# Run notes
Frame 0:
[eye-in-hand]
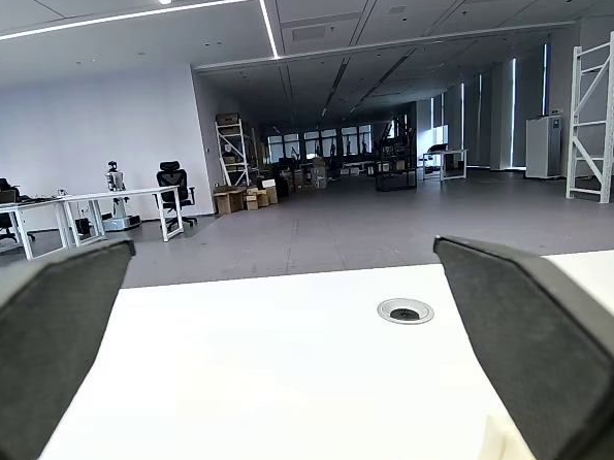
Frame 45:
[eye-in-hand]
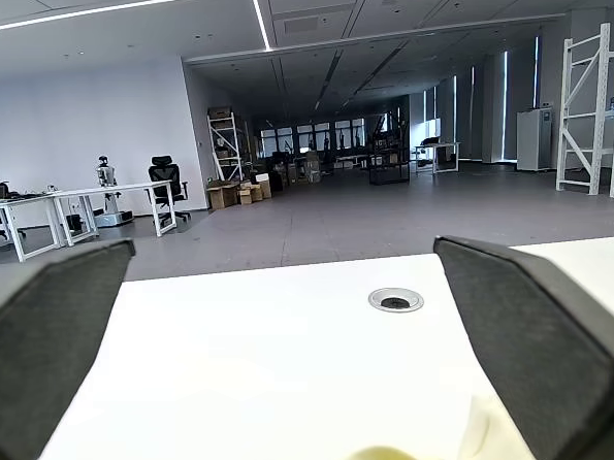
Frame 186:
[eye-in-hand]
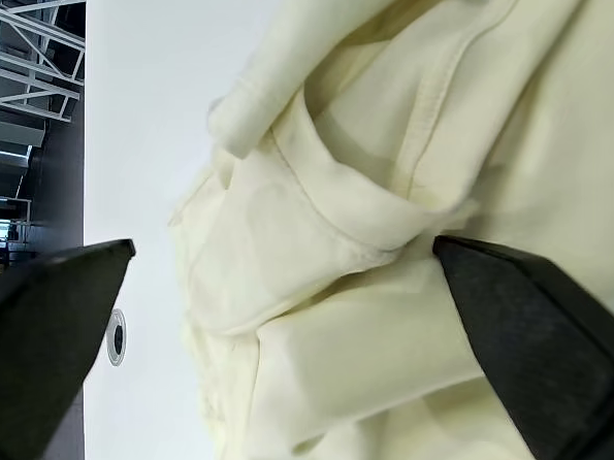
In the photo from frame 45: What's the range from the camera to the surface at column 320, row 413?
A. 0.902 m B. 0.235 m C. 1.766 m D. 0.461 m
B
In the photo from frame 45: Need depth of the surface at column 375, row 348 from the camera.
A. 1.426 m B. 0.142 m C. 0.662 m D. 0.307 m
D
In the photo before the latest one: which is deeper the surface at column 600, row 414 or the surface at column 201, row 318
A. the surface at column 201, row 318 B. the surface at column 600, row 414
A
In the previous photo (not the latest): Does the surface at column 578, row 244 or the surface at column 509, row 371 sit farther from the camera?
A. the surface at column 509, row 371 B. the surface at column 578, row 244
B
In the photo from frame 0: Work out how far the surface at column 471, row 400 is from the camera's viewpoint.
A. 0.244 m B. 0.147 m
A
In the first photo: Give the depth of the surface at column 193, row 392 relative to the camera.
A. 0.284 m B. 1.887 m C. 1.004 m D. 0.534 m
A
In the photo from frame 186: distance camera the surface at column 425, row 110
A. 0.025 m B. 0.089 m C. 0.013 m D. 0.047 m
B
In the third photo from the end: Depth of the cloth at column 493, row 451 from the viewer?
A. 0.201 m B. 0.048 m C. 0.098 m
A
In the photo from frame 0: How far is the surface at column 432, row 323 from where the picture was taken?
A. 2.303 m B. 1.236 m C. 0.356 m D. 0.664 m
C
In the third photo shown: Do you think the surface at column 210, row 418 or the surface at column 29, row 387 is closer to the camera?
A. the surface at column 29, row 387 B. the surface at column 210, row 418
A
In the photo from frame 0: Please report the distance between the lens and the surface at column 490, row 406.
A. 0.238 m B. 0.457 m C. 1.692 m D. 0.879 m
A
